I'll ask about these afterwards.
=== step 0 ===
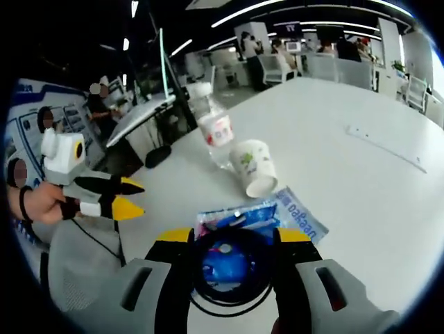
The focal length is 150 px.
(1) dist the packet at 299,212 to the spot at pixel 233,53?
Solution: 4530 millimeters
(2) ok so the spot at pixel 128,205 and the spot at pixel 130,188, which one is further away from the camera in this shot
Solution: Looks like the spot at pixel 130,188.
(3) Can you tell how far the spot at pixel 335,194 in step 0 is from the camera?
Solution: Roughly 190 millimeters.
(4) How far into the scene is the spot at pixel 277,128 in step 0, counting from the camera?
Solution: It's 382 millimeters away.
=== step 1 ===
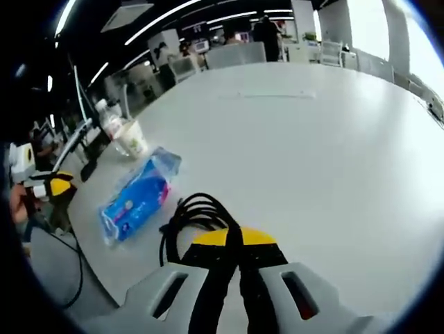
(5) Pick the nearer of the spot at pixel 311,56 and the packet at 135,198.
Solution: The packet at 135,198, it seems.
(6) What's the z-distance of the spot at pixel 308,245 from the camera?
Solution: Somewhere near 126 millimeters.
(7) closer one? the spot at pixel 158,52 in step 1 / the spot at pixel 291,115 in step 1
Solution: Pretty sure it's the spot at pixel 291,115 in step 1.
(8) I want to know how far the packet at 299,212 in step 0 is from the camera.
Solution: Maybe 173 millimeters.
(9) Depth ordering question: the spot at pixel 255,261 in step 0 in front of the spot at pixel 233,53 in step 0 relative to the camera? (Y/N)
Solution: Y
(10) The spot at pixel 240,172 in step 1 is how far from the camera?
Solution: Looks like 220 millimeters.
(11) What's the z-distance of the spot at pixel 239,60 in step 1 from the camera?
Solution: About 872 millimeters.
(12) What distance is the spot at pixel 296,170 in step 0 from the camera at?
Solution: Depth: 256 millimeters.
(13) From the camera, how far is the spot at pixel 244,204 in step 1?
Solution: I'd estimate 183 millimeters.
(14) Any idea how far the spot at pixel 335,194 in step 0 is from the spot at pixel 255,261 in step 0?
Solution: Approximately 165 millimeters.
